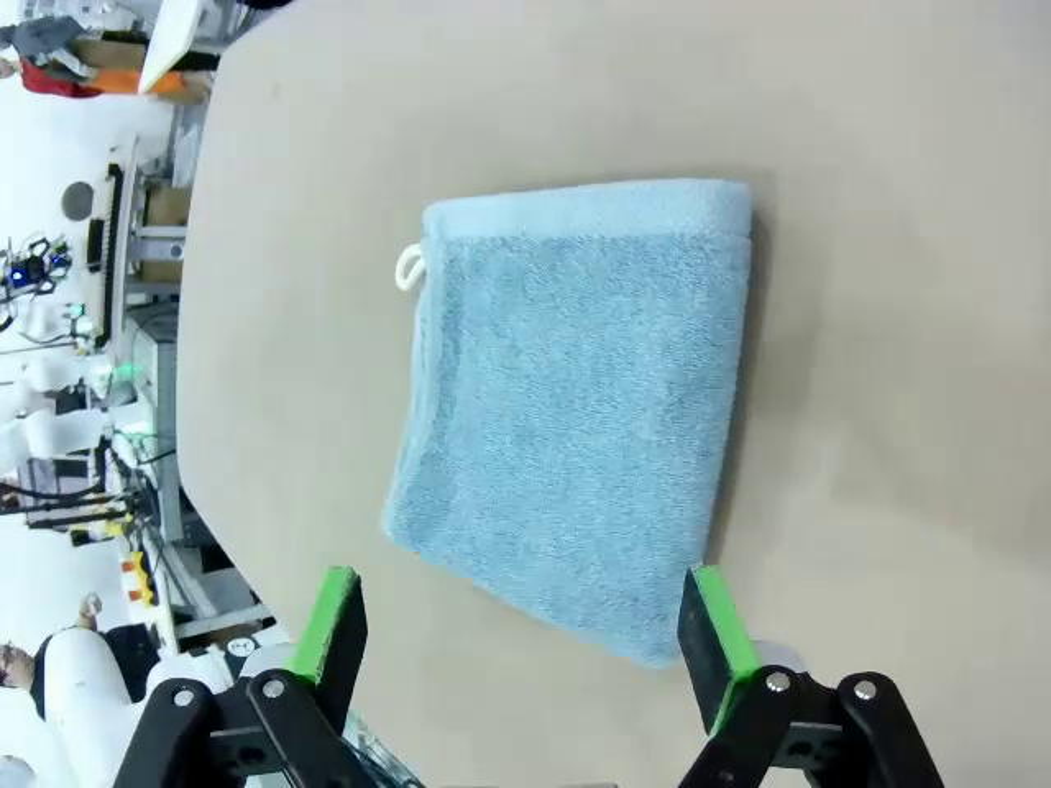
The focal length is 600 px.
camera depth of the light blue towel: 23.2 cm.
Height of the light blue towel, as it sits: 2.0 cm.
